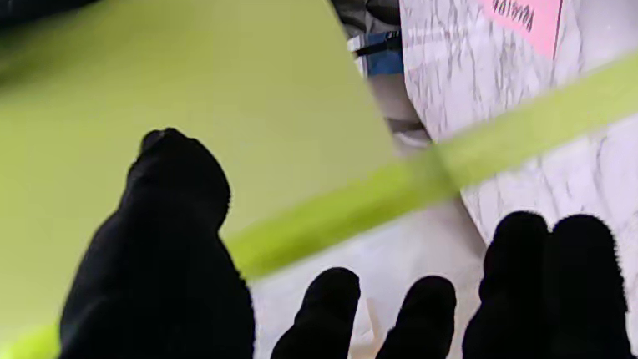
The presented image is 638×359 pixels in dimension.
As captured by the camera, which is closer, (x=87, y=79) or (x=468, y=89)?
(x=87, y=79)

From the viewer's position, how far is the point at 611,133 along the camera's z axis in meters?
0.29

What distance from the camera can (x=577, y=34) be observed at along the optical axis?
30.4 cm

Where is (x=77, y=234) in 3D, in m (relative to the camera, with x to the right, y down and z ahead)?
(-0.093, 0.021, 0.186)

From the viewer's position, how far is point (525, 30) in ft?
1.25

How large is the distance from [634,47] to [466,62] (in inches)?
12.20

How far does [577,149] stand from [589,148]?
0.053ft

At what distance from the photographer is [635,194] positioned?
274mm

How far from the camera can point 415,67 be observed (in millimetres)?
839

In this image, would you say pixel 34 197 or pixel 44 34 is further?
pixel 44 34

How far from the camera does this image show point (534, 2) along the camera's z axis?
35.5cm

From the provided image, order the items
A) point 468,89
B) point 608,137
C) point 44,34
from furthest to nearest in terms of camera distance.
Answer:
point 468,89 > point 608,137 > point 44,34

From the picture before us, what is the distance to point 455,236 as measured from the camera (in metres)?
0.68

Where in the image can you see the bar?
(633, 80)

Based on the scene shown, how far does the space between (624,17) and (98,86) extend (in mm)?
290

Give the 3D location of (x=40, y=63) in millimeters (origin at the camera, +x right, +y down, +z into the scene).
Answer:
(-140, -58, 246)

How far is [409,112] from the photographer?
37.22 inches

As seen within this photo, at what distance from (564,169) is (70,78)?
34.8 cm
